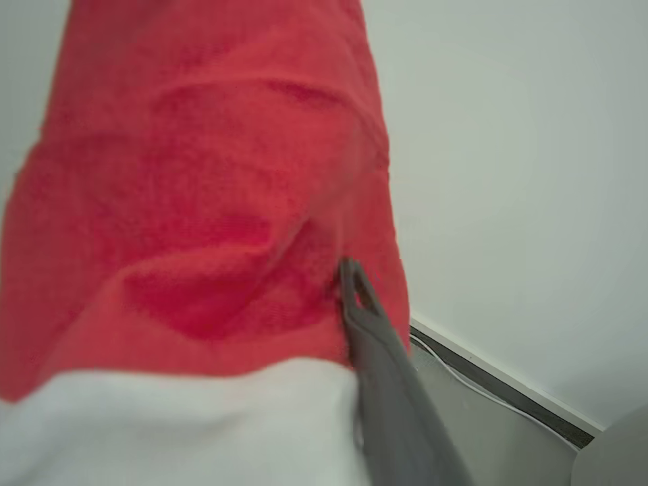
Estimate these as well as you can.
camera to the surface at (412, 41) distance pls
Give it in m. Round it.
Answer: 0.41 m
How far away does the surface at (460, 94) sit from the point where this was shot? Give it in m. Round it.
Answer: 0.41 m
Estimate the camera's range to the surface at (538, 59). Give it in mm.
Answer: 363 mm
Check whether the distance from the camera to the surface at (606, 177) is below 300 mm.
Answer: No
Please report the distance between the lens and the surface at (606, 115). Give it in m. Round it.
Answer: 0.35 m
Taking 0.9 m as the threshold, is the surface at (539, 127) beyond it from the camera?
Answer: No
